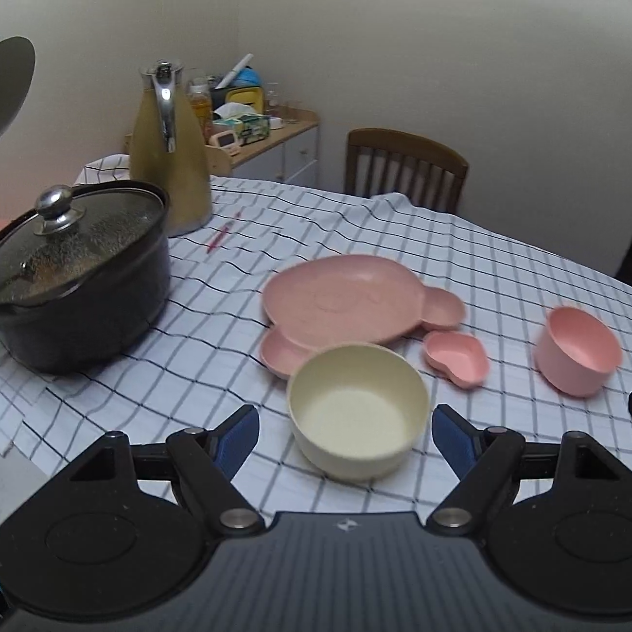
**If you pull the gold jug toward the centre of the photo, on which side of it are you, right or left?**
right

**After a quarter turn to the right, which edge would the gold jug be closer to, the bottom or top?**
top

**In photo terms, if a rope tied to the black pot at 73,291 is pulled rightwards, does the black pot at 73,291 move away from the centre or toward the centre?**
toward the centre

